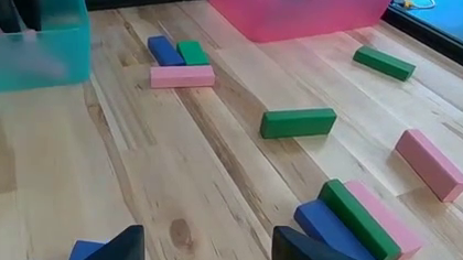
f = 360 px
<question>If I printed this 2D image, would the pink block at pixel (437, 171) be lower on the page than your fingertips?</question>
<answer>No.</answer>
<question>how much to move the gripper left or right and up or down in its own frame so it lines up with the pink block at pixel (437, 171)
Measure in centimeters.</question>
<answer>It's 21.8 centimeters right and 5.1 centimeters down in the gripper's frame.</answer>
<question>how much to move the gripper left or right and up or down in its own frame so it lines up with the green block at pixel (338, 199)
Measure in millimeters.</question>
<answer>Go 112 millimeters right and 60 millimeters down.</answer>
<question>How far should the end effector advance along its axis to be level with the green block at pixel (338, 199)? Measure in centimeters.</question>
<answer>Roughly 16.4 centimeters ahead of the tips.</answer>
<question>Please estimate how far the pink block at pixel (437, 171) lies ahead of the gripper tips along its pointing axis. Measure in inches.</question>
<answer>8.2 inches.</answer>
